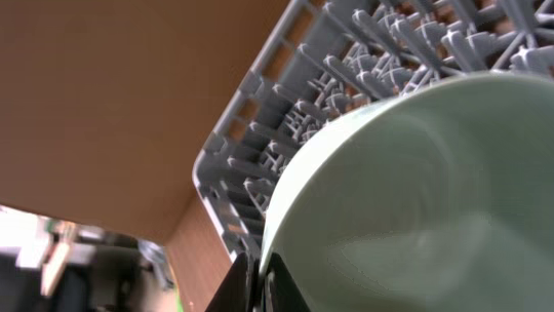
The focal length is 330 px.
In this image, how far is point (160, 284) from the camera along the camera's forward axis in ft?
7.591

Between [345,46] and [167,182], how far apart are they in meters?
0.386

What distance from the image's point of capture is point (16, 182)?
0.495 m

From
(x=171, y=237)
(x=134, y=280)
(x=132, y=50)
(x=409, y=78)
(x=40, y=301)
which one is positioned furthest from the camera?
(x=134, y=280)

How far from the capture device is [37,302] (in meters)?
2.106

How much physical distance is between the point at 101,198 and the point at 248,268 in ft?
1.875

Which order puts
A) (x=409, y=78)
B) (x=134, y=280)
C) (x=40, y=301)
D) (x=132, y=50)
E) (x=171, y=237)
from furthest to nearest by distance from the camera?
1. (x=134, y=280)
2. (x=40, y=301)
3. (x=171, y=237)
4. (x=132, y=50)
5. (x=409, y=78)

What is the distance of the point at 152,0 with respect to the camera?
46.0cm

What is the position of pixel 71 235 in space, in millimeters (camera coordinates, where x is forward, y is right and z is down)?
(1682, -1075, 415)

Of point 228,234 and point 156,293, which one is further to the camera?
point 156,293

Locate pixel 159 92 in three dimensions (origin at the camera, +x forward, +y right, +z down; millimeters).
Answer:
(524, -189, -101)

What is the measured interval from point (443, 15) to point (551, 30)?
0.107 metres

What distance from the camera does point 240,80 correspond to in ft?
1.859

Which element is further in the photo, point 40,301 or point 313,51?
point 40,301

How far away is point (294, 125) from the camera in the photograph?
0.437 meters

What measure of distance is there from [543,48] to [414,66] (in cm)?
12.0

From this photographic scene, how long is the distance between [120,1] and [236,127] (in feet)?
0.784

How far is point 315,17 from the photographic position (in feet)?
1.356

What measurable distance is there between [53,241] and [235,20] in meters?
1.850

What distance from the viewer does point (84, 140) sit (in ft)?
1.673

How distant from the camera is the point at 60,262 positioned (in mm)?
1714

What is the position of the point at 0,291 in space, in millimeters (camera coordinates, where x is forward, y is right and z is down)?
(2048, -1780, 876)
